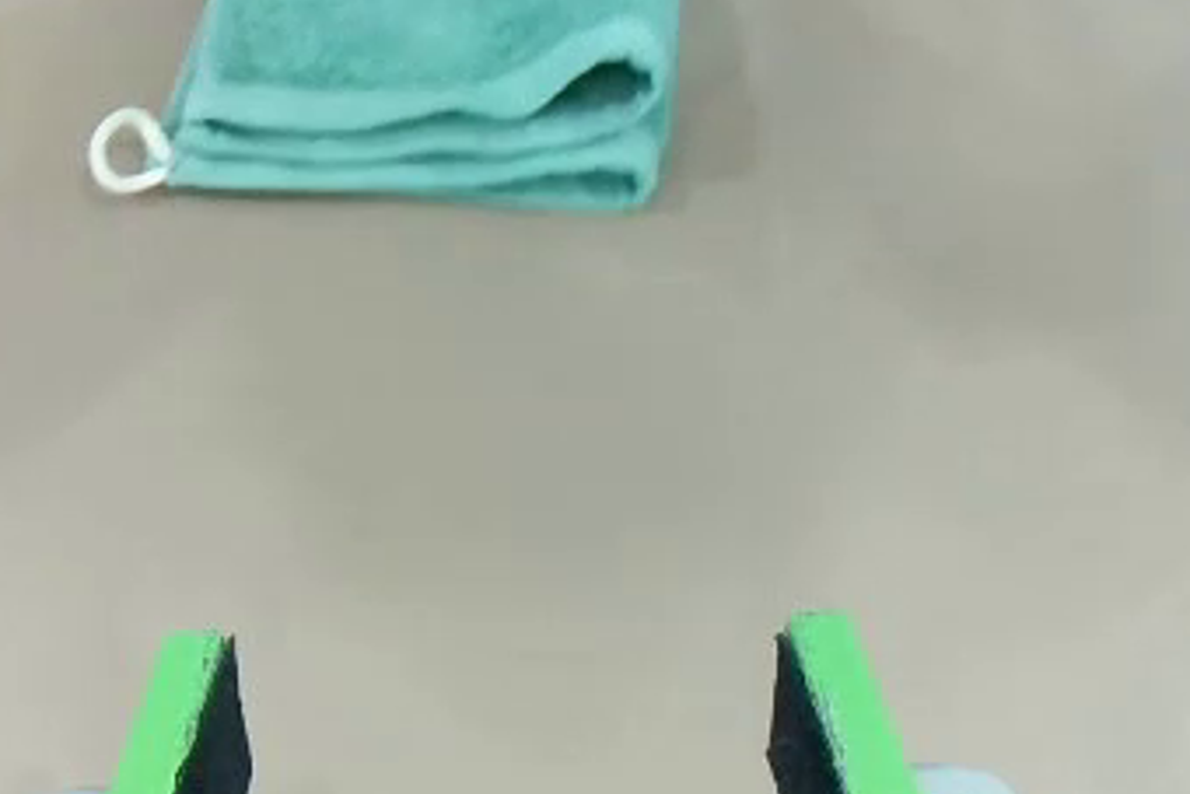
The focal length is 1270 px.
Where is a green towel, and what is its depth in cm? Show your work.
Position in the image: (414, 43)
Edge pixels: (211, 2), (676, 28)
Size in pixels = sqrt((676 - 211)**2 + (28 - 2)**2) = 466 px
True size ~ 16.9 cm
Distance = focal length * true size / size in pixels = 1270 * 16.9 / 466 = 46.1 cm
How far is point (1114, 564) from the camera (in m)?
0.35
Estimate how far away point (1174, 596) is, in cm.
34.1
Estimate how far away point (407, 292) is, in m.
0.40
